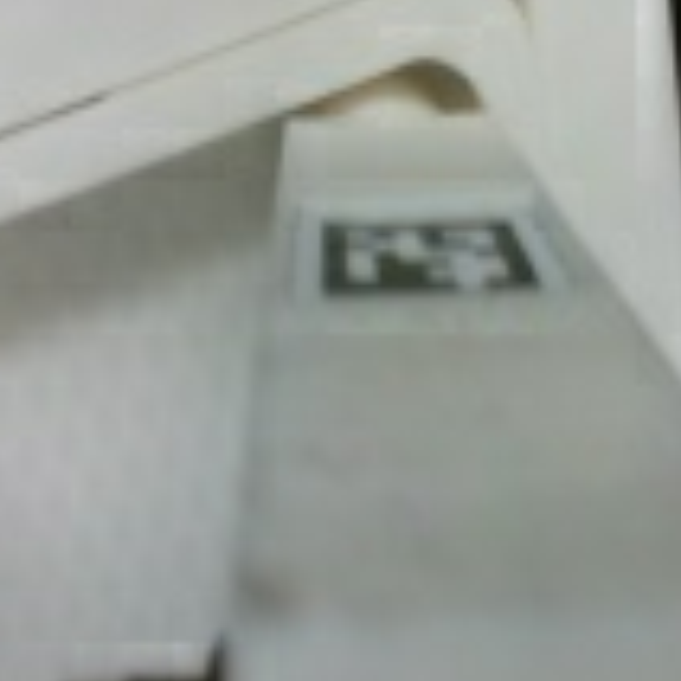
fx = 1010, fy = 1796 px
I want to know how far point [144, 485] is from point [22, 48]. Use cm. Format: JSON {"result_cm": 5}
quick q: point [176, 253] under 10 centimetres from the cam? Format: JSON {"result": false}
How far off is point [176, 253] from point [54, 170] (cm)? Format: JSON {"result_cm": 3}
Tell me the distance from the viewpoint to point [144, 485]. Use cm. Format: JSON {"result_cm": 18}
